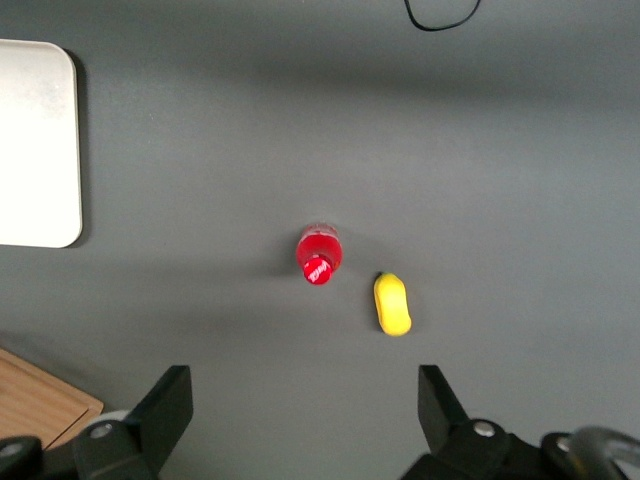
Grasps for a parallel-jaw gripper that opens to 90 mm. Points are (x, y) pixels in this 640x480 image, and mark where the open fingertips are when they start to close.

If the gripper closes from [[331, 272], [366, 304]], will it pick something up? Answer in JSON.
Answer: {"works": false, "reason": "finger_hits_object"}

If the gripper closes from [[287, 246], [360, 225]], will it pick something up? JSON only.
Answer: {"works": false, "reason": "slips"}

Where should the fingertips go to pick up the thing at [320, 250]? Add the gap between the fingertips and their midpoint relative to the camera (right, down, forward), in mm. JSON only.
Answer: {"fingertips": [[291, 255], [344, 257]], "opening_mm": 52, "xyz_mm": [-7, 16, 385]}

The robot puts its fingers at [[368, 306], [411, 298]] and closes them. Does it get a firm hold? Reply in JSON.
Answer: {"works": true}

